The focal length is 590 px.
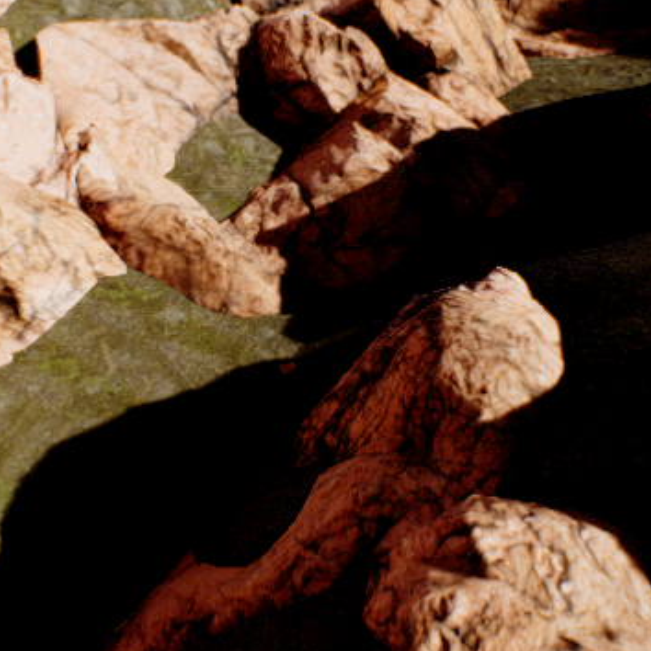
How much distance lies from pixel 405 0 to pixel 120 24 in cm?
1288

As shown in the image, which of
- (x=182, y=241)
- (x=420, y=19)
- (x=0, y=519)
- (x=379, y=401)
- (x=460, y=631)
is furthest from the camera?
(x=420, y=19)

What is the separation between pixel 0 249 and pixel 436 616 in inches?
581

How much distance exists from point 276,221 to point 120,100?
8.52m

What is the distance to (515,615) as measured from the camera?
553cm

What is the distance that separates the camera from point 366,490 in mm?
8996

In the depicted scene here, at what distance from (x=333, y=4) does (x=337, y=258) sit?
50.2 ft

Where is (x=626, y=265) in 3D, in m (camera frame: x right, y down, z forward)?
(5.98, -1.28, 12.39)

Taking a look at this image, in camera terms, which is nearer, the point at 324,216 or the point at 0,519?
the point at 0,519

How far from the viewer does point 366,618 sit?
625 cm

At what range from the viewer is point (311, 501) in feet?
34.1

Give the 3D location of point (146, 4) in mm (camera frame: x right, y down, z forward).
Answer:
(-8627, -15384, 25984)

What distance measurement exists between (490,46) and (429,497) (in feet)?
89.1

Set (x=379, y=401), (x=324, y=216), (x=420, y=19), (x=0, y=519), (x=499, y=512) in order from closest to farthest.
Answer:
(x=499, y=512) < (x=379, y=401) < (x=0, y=519) < (x=324, y=216) < (x=420, y=19)

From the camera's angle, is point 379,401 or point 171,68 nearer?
point 379,401

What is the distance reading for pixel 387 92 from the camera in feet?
77.2

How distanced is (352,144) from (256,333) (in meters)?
8.63

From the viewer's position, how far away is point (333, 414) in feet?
39.2

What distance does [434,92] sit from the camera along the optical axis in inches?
1034

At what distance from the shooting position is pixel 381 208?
806 inches

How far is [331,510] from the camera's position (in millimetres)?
9040

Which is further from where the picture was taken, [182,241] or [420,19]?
[420,19]

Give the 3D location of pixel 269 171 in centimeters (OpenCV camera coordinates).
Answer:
(-242, -648, 2391)
